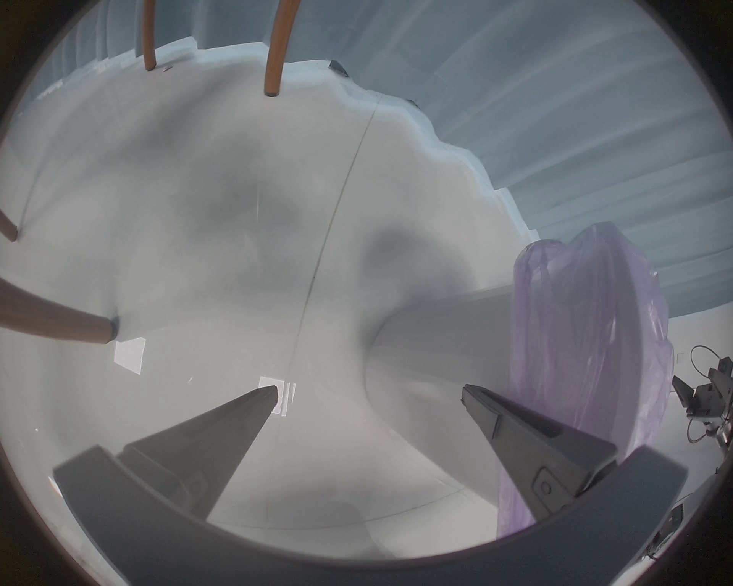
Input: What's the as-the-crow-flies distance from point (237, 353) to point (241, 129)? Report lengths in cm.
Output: approximately 28.5 centimetres
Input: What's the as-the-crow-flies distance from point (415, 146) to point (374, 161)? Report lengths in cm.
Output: approximately 14.0 centimetres
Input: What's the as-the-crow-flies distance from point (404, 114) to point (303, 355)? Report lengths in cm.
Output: approximately 53.2 centimetres
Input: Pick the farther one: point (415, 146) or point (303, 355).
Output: point (415, 146)
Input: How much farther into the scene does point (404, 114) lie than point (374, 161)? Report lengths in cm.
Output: approximately 8.7 centimetres
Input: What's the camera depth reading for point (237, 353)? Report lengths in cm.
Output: approximately 16.5 centimetres
